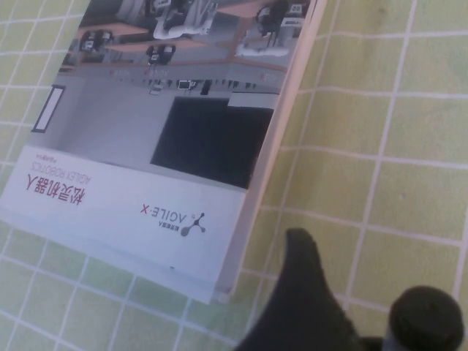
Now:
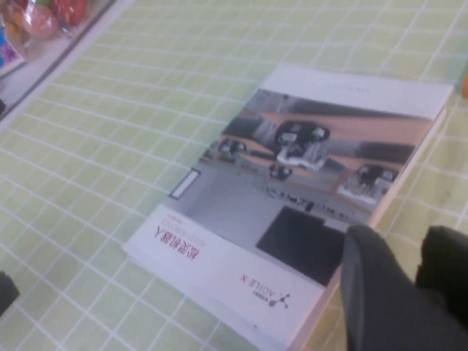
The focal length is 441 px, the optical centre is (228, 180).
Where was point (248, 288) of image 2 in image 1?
[152, 220]
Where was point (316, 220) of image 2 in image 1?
[218, 103]
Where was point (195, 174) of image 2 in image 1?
[59, 92]
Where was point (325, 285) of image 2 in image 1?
[246, 187]
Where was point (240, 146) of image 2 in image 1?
[106, 36]
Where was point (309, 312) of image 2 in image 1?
[233, 228]
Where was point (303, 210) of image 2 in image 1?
[200, 94]
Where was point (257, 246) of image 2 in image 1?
[152, 161]
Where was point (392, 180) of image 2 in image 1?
[303, 15]
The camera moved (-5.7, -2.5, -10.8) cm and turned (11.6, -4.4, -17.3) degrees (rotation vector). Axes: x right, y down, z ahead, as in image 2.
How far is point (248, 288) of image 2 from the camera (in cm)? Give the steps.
Same point in image 1: (152, 220)
Lens distortion: small
With the camera's turn undone = (152, 220) rotated by (-11.6, 4.4, 17.3) degrees = (162, 290)
Shift in x = 162 - 248 = -86 px
Pixels from centre = 162 - 228 = -66 px
Depth = (focal length * move right - pixels from centre * move ahead) / shift = (441 * (-5.7) - (-66) * (-10.8)) / (-86) = (-2513.7 - 712.8) / (-86) = -3226.5 / (-86) = 37.5 cm
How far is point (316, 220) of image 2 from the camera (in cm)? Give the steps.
Same point in image 1: (218, 103)
Lens distortion: small
With the camera's turn undone = (218, 103) rotated by (-11.6, 4.4, 17.3) degrees = (261, 197)
Shift in x = 261 - 316 = -55 px
Pixels from centre = 261 - 228 = 33 px
Depth = (focal length * move right - pixels from centre * move ahead) / shift = (441 * (-5.7) - 33 * (-10.8)) / (-55) = (-2513.7 - (-356.4)) / (-55) = -2157.3 / (-55) = 39.2 cm
